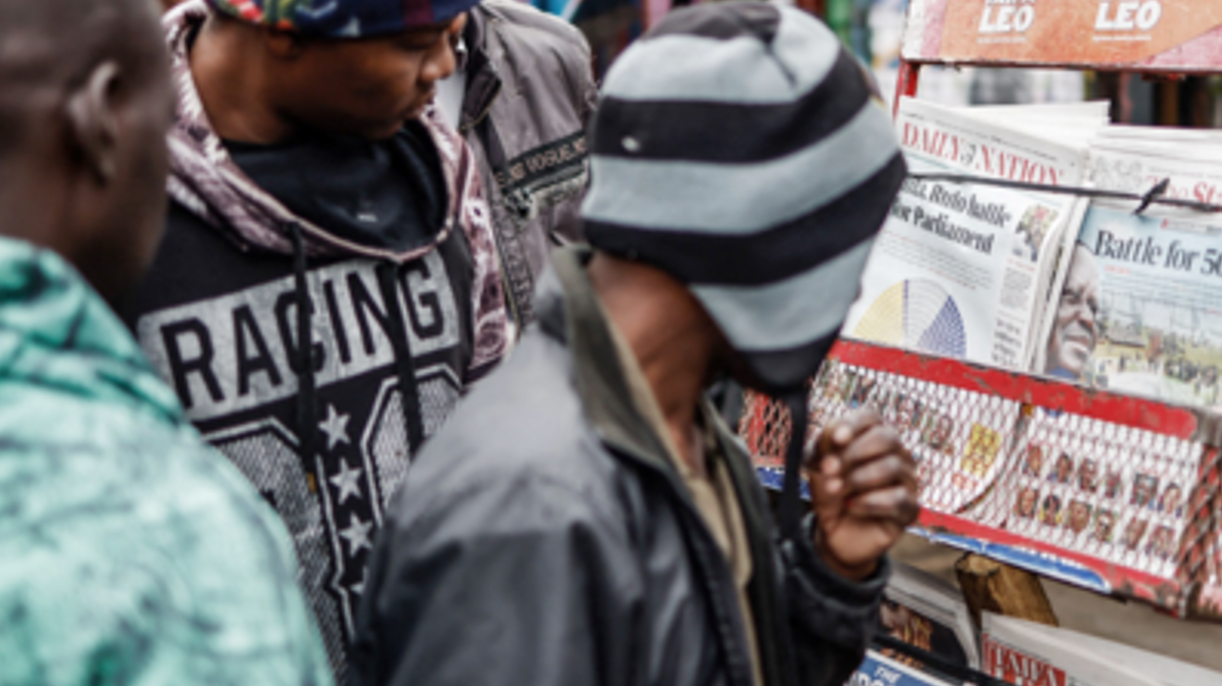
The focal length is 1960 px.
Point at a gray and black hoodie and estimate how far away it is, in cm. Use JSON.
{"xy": [337, 296], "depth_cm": 182.8}
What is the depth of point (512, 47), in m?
2.390
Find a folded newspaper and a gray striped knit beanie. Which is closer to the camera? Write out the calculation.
Folded newspaper: at (968, 241), depth ≈ 200.4 cm
Gray striped knit beanie: at (746, 176), depth ≈ 148.8 cm
Depths: 148.8 < 200.4
Closer: gray striped knit beanie
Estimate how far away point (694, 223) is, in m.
1.495
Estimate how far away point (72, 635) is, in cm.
122.8
